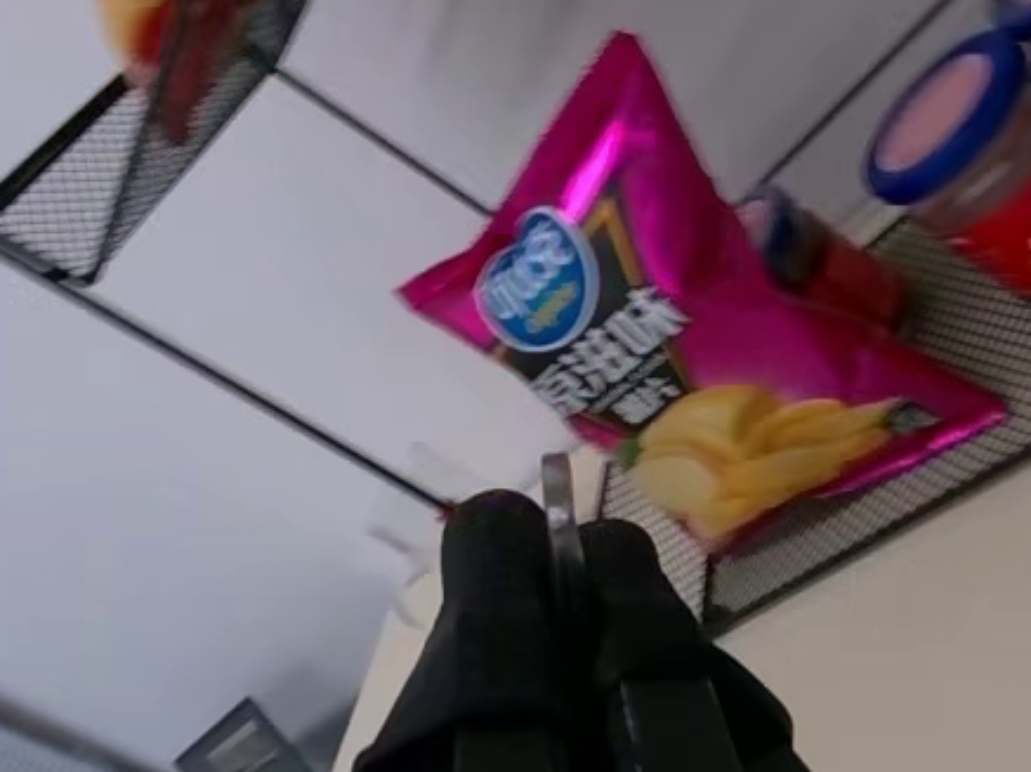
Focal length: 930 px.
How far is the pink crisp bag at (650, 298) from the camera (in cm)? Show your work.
Actual size ≈ 17.3 cm
Opposite edges: (523, 172), (843, 489)
Size in pixels = √((843 − 523)² + (489 − 172)²) = 450 px
Depth = focal length × actual size / size in pixels = 930 × 17.3 / 450 = 35.8 cm
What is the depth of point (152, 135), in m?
0.312
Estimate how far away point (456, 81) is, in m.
0.519
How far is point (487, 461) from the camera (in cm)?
75.6
